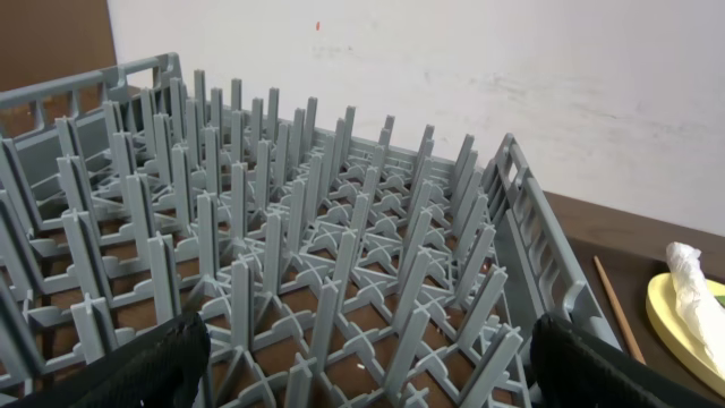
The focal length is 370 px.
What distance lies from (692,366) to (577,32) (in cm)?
41.2

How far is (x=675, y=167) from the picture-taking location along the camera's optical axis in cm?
54.7

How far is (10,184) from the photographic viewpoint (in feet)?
0.925

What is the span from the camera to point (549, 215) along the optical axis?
0.316 m

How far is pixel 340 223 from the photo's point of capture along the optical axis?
0.410 m

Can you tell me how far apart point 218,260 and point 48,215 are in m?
0.172

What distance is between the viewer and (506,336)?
0.203m

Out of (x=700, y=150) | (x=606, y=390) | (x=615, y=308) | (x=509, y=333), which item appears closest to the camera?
(x=606, y=390)

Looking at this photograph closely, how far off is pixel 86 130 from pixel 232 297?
305 millimetres

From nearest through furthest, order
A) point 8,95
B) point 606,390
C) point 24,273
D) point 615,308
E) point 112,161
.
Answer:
point 606,390 → point 24,273 → point 8,95 → point 615,308 → point 112,161

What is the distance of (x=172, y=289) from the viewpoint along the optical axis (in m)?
0.235

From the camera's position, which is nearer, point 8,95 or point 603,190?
point 8,95

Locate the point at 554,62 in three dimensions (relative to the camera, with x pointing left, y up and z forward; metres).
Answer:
(-0.266, 0.199, 0.512)

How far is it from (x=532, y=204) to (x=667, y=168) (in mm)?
369

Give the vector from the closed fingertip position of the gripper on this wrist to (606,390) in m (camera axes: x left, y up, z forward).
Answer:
(-0.044, 0.000, -0.030)

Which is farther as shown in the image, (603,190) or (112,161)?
(603,190)

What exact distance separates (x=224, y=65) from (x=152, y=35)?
131 millimetres

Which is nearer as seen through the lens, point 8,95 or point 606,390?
point 606,390

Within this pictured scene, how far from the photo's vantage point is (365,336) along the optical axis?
10.57 inches

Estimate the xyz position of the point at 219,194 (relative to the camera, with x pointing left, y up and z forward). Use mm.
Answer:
(156, 11, 392)

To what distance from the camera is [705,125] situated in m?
0.514

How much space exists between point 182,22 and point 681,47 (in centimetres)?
71.6

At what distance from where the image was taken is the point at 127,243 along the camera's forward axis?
322 mm

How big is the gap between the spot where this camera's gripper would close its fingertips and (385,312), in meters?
0.214

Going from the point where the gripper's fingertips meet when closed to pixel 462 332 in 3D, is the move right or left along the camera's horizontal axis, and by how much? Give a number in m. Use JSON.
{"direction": "right", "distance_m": 0.076}

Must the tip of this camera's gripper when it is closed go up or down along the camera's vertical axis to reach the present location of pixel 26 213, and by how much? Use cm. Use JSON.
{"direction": "up", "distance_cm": 2.6}

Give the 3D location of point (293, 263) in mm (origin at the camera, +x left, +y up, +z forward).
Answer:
(65, -54, 337)
